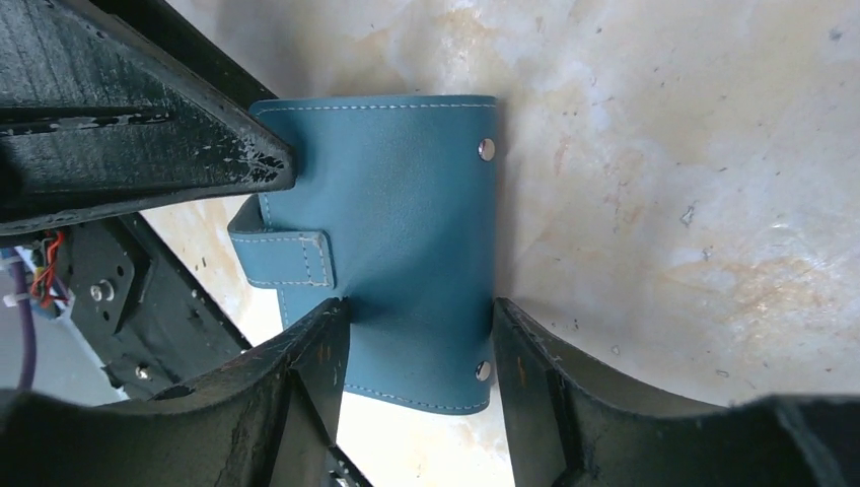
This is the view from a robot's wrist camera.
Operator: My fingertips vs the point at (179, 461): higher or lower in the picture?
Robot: Higher.
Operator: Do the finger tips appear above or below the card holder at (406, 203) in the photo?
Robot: Below.
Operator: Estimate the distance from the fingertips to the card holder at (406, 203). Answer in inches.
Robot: Approximately 1.5 in.
